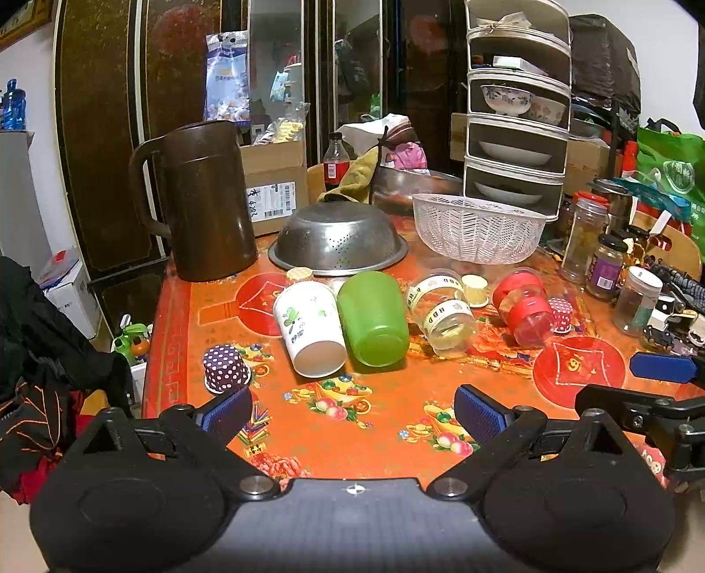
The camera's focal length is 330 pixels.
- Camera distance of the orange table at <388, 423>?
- Approximately 10.9 in.
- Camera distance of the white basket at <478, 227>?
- Approximately 16.9 in.
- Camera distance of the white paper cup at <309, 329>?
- Approximately 11.8 in.
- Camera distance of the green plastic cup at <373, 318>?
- Approximately 12.2 in.
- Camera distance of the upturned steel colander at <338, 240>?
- Approximately 20.2 in.
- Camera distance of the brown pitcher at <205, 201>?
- Approximately 18.1 in.
